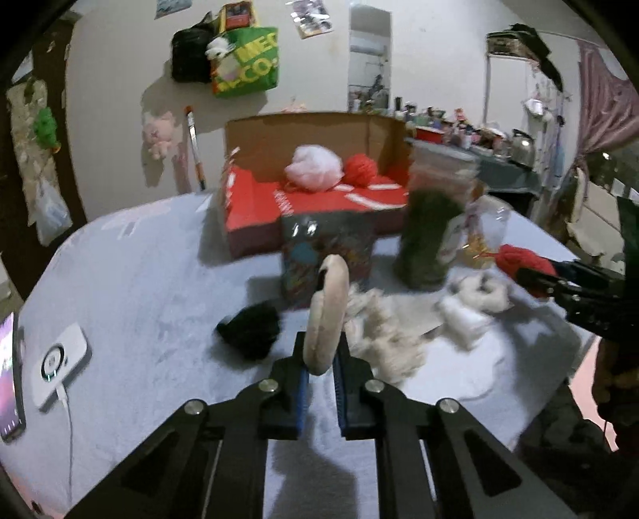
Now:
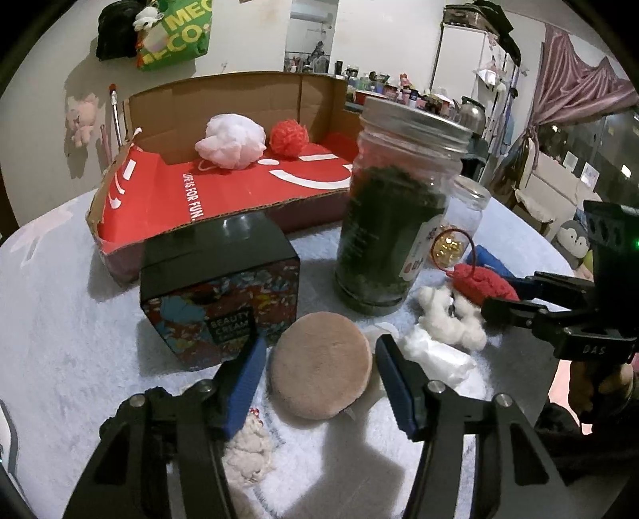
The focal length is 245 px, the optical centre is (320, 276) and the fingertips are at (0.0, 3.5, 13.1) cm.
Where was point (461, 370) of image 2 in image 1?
[479, 324]
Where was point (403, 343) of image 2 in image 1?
[439, 302]
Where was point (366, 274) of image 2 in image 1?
[415, 258]
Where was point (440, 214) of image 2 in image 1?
[461, 215]
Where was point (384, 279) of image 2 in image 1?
[427, 261]
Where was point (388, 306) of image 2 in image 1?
[432, 283]
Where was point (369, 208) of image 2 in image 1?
[417, 213]
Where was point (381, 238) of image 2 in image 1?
[423, 233]
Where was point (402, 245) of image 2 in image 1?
[437, 238]
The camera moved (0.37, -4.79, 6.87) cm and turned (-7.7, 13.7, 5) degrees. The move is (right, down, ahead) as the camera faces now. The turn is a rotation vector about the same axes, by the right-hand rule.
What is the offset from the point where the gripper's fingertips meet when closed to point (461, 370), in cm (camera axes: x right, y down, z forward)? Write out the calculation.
Same point in image 1: (479, 324)
Lens distortion: too large to triangulate
Depth ≈ 11.3 cm
Right of the camera ≈ 7.9 cm
Down from the camera ≈ 5.2 cm
From the fingertips = (right, down, depth) - fingertips = (7.9, 5.2, 11.3) - (0.0, 3.5, 13.1) = (7.9, 1.7, -1.8) cm
Is that point where the fingertips would close? no
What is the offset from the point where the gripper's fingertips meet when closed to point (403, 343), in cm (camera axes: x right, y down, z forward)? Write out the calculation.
Same point in image 1: (439, 302)
Lens distortion: small
Corrected for the turn = (439, 302) rotated by (7.7, -13.7, -5) degrees = (373, 261)
Shift in y = 261 - 343 = -82 px
Pixels from centre = 261 - 276 = -15 px
Depth = (focal length * move down - pixels from centre * move ahead) / shift = (245 * (-4.79) - (-15) * 6.87) / (-82) = (-1173.55 - (-103.05)) / (-82) = -1070.5 / (-82) = 13.1 cm
Right of the camera ≈ 4.8 cm
Down from the camera ≈ 3.8 cm
From the fingertips = (right, down, depth) - fingertips = (4.8, 3.8, 13.1) - (0.0, 3.5, 13.1) = (4.8, 0.3, 0.0) cm
Is that point where the fingertips would close? maybe
